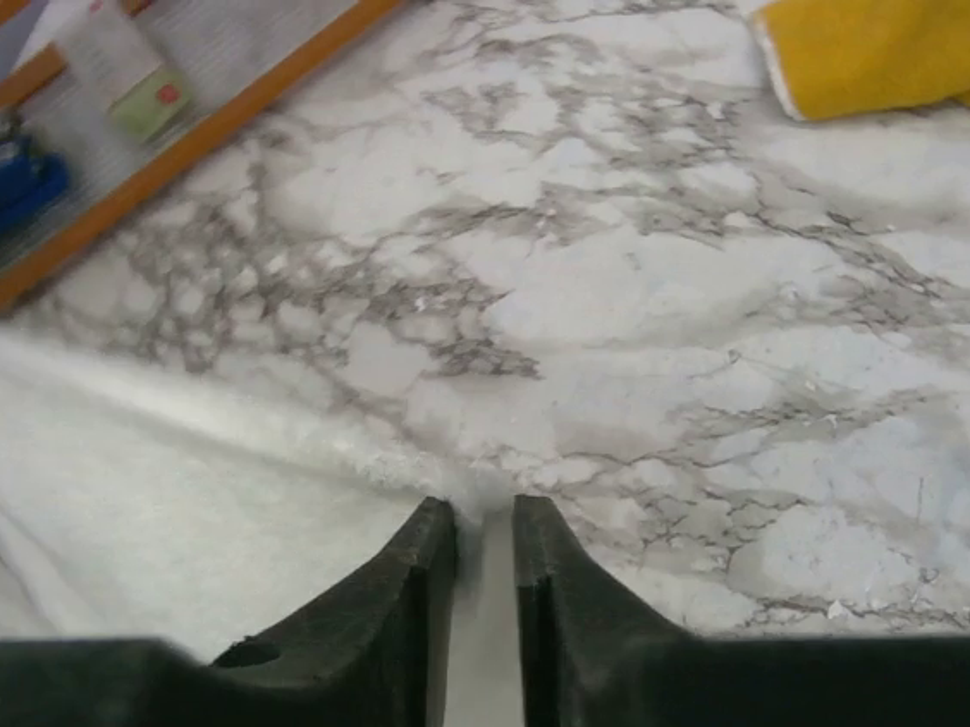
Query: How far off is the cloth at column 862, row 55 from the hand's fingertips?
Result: 34.9 centimeters.
